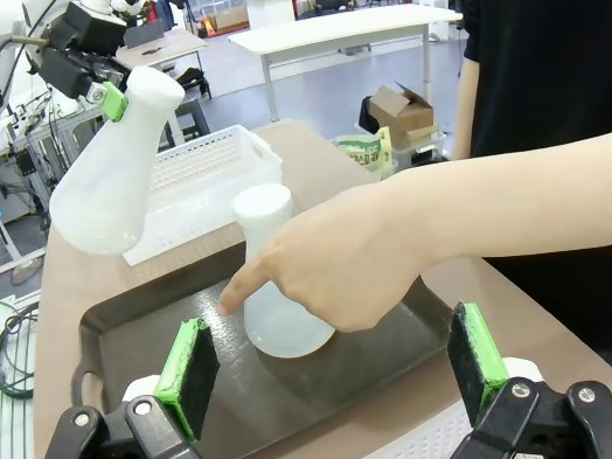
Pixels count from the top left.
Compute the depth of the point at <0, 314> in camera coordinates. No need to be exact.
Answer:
Roughly 29 in.
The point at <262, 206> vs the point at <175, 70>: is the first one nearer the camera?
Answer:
Yes.
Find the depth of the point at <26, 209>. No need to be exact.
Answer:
Roughly 104 in.
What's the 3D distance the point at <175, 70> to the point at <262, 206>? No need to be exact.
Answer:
Roughly 188 in.
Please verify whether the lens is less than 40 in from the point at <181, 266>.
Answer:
Yes.
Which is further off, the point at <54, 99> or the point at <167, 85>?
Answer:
The point at <54, 99>.
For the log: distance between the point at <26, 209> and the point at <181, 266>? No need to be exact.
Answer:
Roughly 112 in.
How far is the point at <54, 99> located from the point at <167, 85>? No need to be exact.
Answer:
Roughly 86 in.
